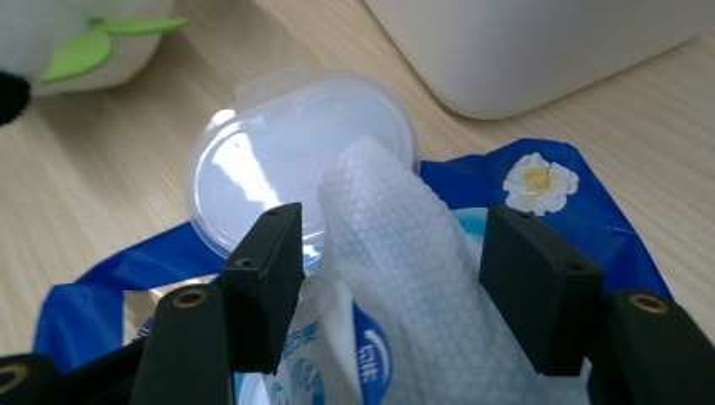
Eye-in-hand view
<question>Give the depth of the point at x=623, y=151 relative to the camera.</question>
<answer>Close to 7.0 inches.</answer>
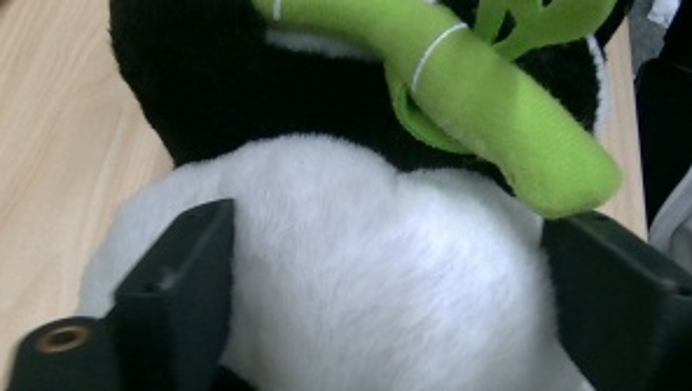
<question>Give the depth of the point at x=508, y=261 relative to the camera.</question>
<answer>Close to 3.1 inches.</answer>
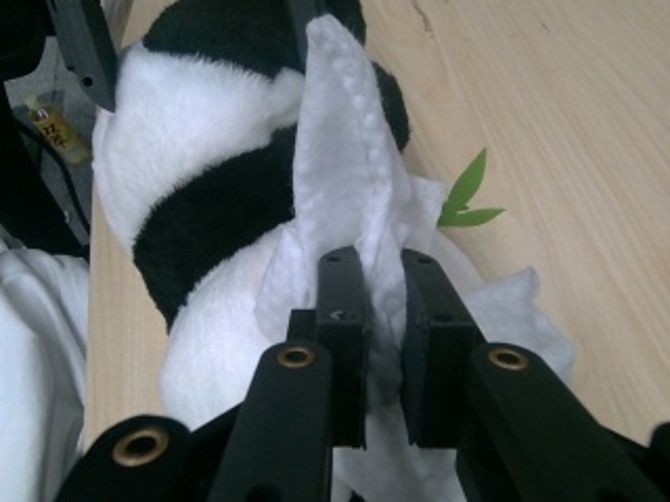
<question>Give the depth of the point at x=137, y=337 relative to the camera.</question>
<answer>Close to 10.0 inches.</answer>
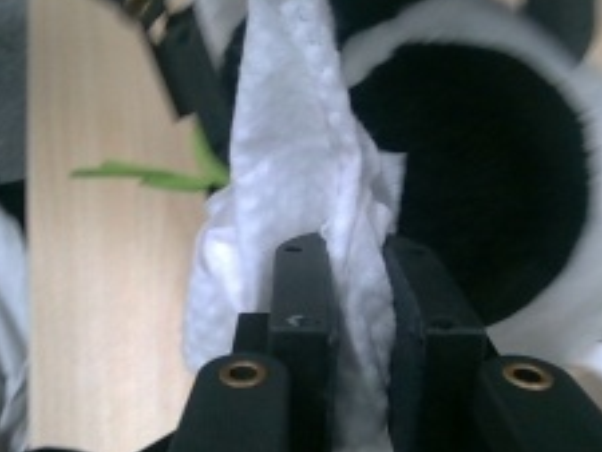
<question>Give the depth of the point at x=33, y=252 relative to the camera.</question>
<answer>Close to 10.7 inches.</answer>
